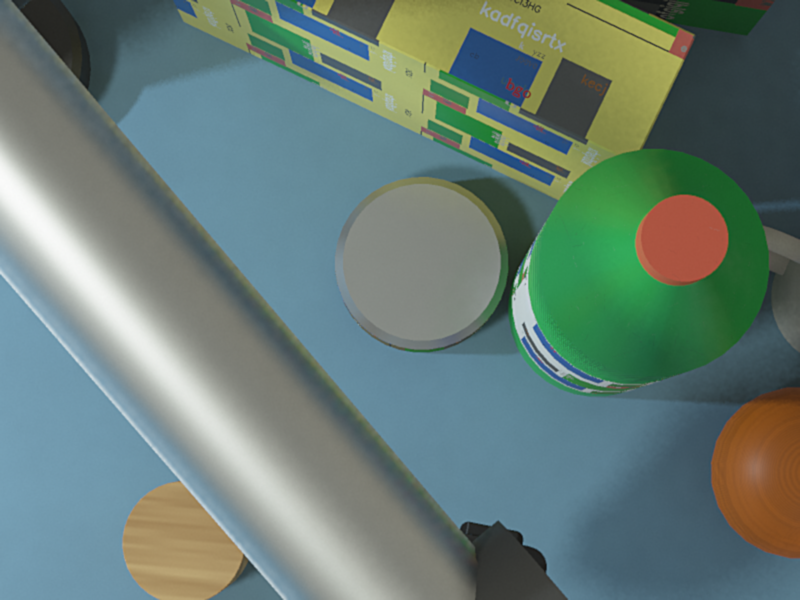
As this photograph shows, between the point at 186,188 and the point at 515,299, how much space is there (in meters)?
0.186

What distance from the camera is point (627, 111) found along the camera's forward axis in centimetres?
80.4

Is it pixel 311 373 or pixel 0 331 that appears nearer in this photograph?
pixel 311 373

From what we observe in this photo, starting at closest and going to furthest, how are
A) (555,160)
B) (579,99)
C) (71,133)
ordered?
1. (71,133)
2. (579,99)
3. (555,160)

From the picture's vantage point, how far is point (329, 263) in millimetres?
976

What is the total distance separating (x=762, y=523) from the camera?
0.902 meters

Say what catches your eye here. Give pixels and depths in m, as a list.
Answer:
- cylinder (179,547): 0.917 m

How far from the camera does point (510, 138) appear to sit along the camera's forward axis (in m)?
0.877

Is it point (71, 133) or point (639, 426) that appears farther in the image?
point (639, 426)

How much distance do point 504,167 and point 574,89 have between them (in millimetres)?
156

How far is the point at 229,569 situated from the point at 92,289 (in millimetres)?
408

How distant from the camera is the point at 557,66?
80.6 cm

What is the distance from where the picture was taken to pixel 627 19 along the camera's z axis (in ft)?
2.650

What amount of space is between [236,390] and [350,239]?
0.410 metres

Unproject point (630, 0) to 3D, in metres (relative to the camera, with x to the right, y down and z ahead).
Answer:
(0.114, -0.148, 0.954)

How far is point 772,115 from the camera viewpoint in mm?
981

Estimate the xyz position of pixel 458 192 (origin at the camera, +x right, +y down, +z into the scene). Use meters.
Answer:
(0.029, -0.053, 0.943)

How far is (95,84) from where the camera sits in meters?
0.984
